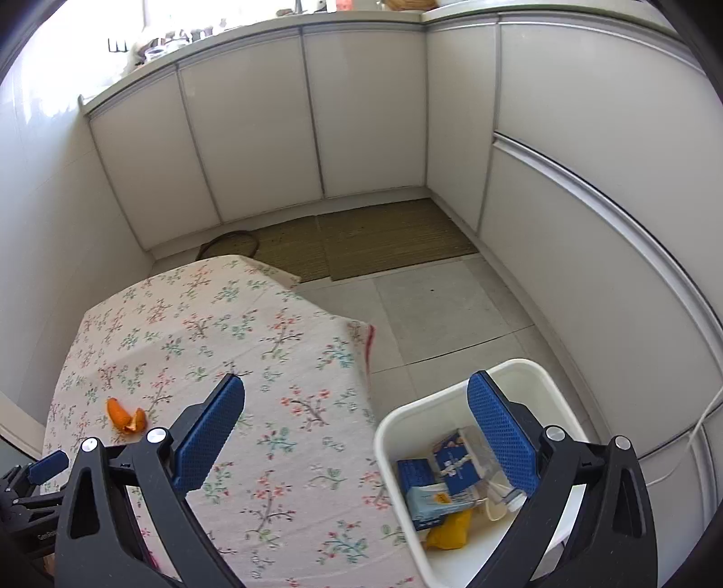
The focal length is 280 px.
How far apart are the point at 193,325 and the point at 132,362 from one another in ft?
0.424

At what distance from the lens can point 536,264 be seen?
1.740 feet

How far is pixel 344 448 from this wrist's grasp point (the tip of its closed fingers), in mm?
162

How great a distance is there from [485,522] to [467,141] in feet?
2.957

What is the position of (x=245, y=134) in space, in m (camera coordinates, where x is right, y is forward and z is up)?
(-0.359, 0.739, 0.534)

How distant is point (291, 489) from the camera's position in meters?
0.220

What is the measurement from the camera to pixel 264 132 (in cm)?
75.3

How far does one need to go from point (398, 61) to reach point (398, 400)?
3.254 feet

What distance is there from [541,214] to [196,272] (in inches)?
27.51

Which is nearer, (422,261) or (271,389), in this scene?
(271,389)

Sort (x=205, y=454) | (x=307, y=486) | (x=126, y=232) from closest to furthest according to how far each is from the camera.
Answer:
(x=205, y=454), (x=307, y=486), (x=126, y=232)

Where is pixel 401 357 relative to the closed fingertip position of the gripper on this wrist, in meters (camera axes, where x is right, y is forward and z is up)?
(0.103, 0.487, -0.094)

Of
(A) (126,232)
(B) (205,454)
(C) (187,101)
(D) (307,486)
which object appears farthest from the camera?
(A) (126,232)

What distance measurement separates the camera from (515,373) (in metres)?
0.291

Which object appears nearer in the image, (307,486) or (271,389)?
(307,486)

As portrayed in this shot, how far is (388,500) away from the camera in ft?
0.677

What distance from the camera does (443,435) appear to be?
1.241 feet

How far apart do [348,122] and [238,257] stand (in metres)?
0.629

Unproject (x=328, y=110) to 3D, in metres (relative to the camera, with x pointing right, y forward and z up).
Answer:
(-0.089, 0.749, 0.610)

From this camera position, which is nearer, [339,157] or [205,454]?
[205,454]

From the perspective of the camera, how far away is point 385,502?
205mm

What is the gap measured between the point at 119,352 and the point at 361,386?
40.4cm

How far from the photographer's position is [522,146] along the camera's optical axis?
452 mm

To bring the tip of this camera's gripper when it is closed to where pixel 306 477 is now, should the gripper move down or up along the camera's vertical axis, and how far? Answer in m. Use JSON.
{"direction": "down", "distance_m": 0.137}

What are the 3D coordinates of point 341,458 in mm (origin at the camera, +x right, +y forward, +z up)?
(-14, 240, -155)

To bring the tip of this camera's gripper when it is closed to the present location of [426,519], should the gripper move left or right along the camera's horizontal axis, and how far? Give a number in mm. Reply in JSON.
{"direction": "right", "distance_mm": 106}

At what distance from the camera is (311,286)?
798mm
